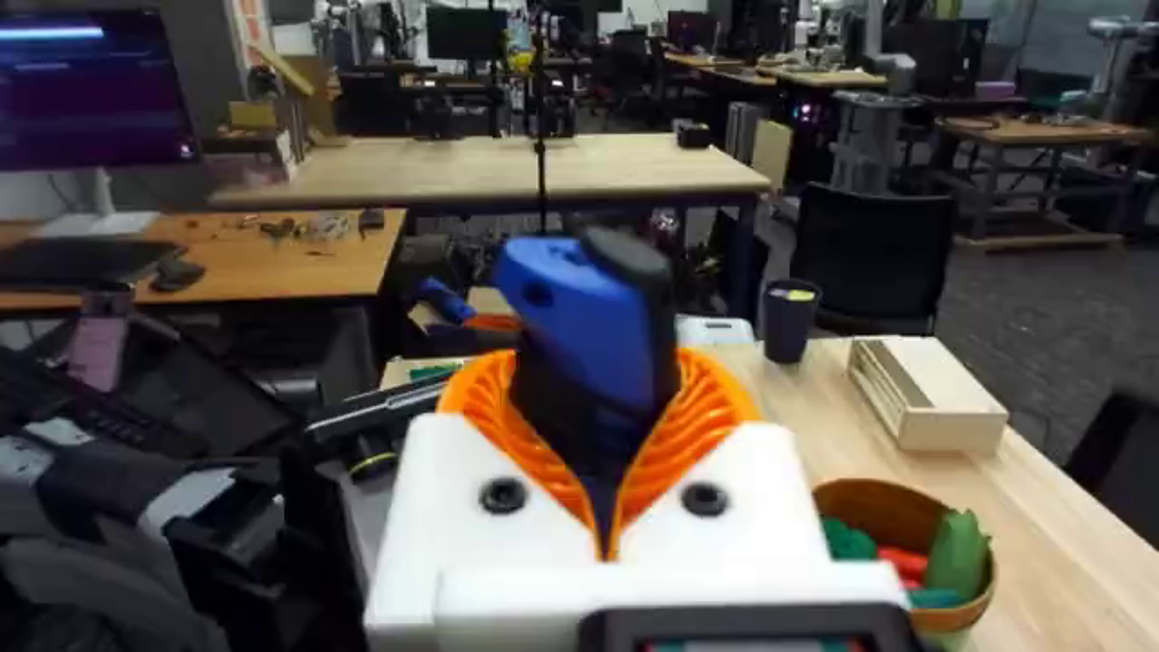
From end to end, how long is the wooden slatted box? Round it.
About 20 centimeters
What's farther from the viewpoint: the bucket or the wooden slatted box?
The wooden slatted box
